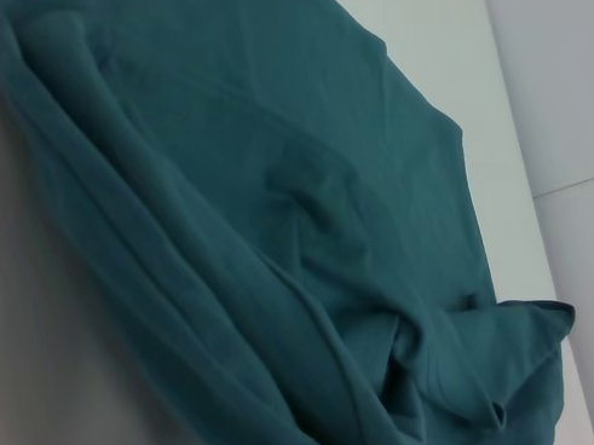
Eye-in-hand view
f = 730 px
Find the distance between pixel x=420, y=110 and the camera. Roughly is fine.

63cm

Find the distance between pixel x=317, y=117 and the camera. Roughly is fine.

44cm

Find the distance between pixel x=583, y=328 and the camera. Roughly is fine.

91cm

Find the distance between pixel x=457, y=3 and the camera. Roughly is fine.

96cm

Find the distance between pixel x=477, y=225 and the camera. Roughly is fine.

66cm

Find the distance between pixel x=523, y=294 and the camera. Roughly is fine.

76cm

